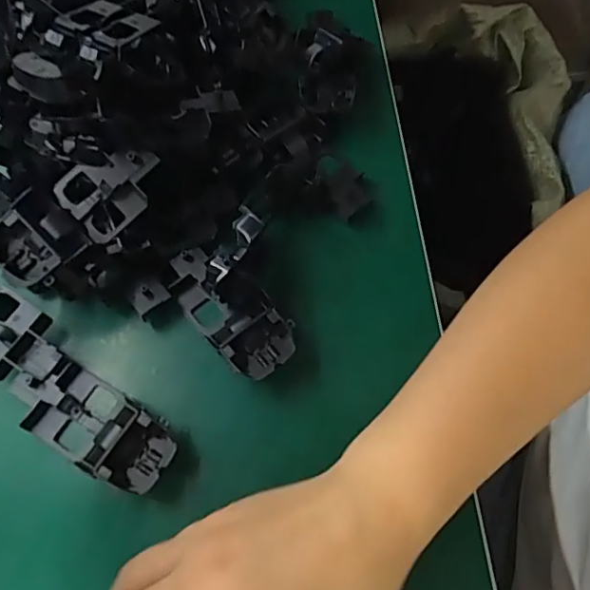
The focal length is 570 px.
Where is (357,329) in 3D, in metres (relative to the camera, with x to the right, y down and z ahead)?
(0.038, 0.020, 0.334)

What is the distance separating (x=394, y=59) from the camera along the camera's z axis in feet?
2.23

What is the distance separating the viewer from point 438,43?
2.184 ft

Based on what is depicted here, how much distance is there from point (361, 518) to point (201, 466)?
116 millimetres

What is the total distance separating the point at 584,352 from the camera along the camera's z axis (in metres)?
0.26

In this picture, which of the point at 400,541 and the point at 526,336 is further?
the point at 526,336

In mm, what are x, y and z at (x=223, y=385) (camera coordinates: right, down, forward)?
(-41, 52, 333)

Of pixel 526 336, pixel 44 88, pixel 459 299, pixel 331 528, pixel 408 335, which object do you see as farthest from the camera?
pixel 459 299

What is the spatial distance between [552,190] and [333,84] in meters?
0.35

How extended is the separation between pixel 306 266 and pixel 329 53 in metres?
0.15

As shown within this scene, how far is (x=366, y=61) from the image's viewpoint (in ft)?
1.26

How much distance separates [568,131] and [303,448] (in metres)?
0.57

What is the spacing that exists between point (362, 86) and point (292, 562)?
0.29m

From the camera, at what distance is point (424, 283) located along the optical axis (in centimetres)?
33.7

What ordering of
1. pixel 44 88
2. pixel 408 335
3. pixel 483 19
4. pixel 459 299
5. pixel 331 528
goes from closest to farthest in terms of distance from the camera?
pixel 331 528, pixel 44 88, pixel 408 335, pixel 459 299, pixel 483 19

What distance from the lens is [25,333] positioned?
1.070ft

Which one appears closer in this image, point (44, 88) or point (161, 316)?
point (44, 88)

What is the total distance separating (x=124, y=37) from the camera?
30.7cm

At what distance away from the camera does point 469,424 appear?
0.808 feet

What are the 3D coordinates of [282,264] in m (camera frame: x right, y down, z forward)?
(-0.007, -0.019, 0.360)

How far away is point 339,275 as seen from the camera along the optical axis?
1.154 ft

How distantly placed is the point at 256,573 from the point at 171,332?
165mm

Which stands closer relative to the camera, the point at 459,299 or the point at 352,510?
the point at 352,510
